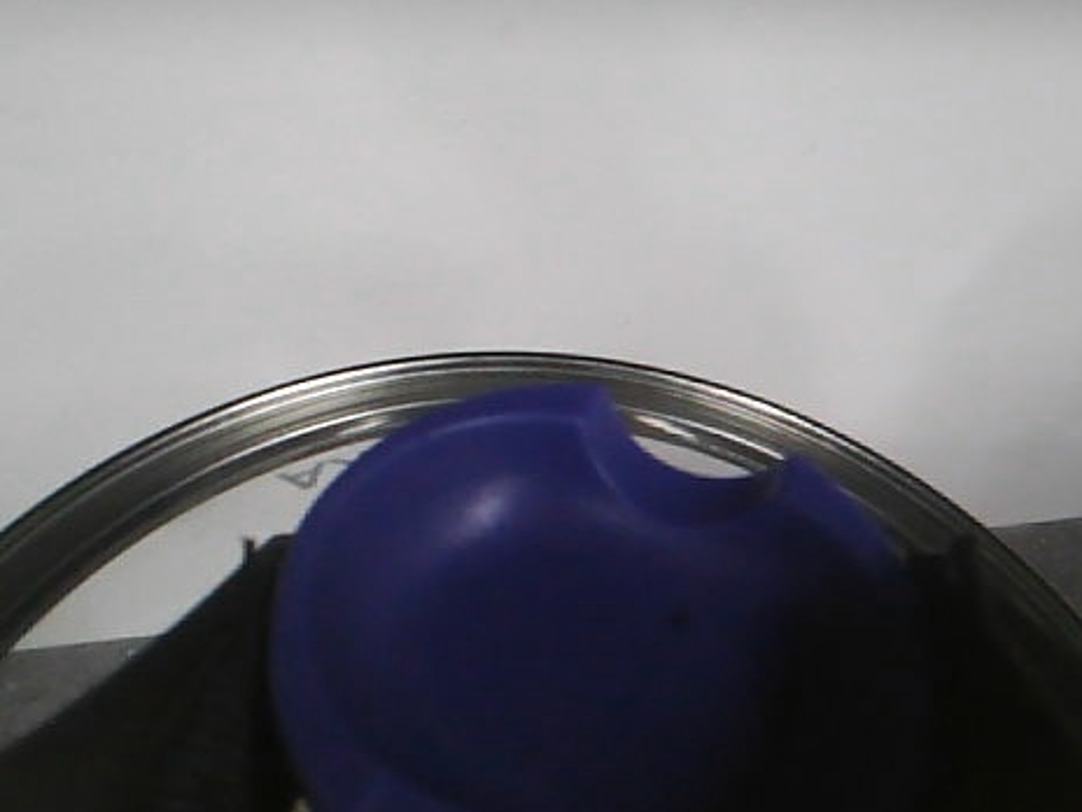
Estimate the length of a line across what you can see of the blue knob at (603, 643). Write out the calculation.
Actual size ≈ 5.3 cm
Edges: (273, 643), (924, 643)
Size in the image = 924 − 273 = 651 px
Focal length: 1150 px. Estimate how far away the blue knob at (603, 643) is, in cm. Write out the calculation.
Distance = focal length × actual size / size in the image = 1150 × 5.3 / 651 = 9.4 cm
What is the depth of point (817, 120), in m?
0.36
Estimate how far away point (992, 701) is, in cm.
8.8
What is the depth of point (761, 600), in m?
0.10
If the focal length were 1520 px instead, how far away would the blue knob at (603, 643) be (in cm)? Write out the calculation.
Distance = focal length × actual size / size in the image = 1520 × 5.3 / 651 = 12.4 cm
